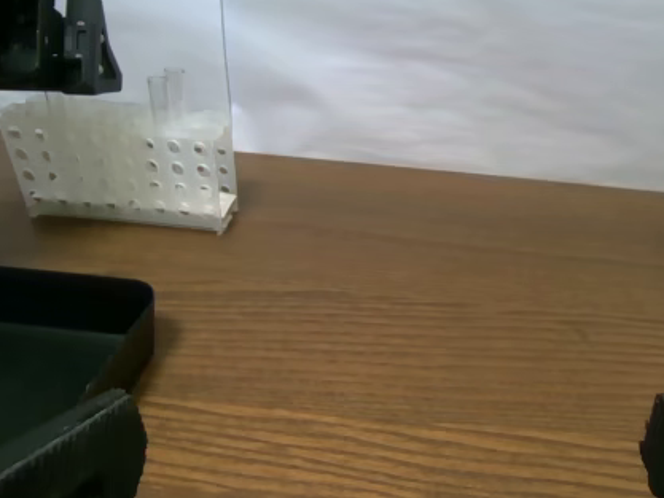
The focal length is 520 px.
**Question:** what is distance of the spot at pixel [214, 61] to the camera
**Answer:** Estimated at 598 mm.

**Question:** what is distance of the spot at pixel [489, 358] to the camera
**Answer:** Estimated at 352 mm.

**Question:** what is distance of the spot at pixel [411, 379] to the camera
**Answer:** Estimated at 335 mm.

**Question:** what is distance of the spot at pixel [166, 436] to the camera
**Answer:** Estimated at 297 mm.

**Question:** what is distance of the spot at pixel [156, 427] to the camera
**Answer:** Estimated at 303 mm.

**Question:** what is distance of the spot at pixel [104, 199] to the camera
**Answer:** Estimated at 489 mm.

